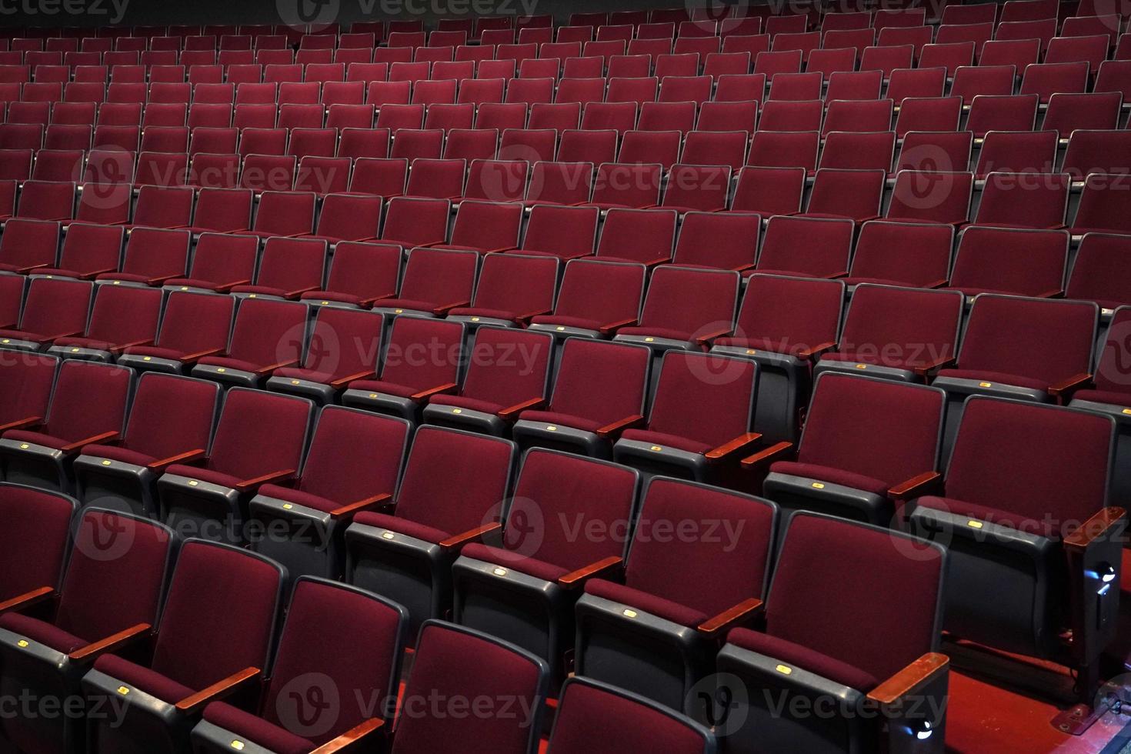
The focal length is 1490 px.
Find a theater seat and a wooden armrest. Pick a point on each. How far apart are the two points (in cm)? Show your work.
Theater seat: pixel (1029, 532), depth ≈ 437.5 cm
Wooden armrest: pixel (215, 691), depth ≈ 416.7 cm
Gap across the image ≈ 238.2 cm
Depth gap = 437.5 − 416.7 = 20.8 cm
Straight-line distance = √(gap across the image² + depth gap²) = √(238.2² + 20.8²) = 239.1 cm
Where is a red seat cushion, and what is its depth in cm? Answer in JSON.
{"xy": [802, 658], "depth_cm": 394.6}
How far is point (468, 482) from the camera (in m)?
5.078
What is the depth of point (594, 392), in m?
5.718
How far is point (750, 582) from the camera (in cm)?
442.1
